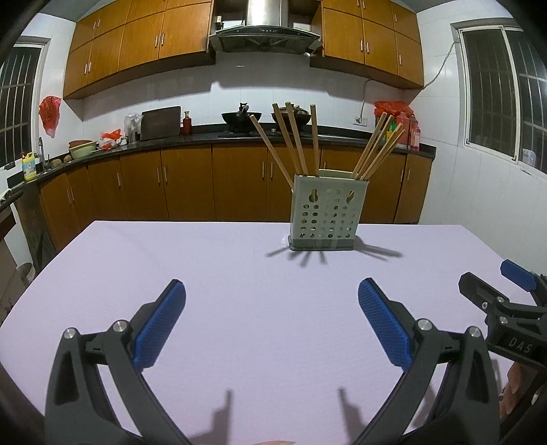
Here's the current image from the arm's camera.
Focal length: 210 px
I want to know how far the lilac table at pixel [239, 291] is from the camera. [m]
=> The depth is 0.302m.
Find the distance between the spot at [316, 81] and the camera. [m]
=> About 1.670m.
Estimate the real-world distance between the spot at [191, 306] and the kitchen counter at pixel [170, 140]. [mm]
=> approx 1503mm
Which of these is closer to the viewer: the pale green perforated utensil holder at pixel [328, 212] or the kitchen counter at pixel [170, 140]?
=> The pale green perforated utensil holder is closer.
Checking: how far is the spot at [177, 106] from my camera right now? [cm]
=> 160.7cm or so.
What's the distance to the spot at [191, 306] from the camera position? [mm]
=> Roughly 266mm from the viewpoint.
